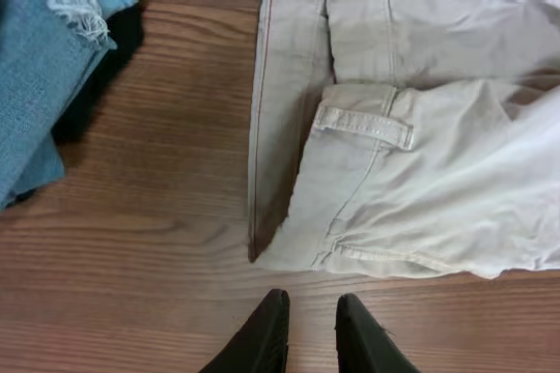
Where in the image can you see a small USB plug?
The camera can't see the small USB plug from here.
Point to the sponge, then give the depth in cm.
I don't see the sponge anywhere in the frame.
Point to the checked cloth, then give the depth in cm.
I don't see a checked cloth.
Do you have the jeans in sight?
yes
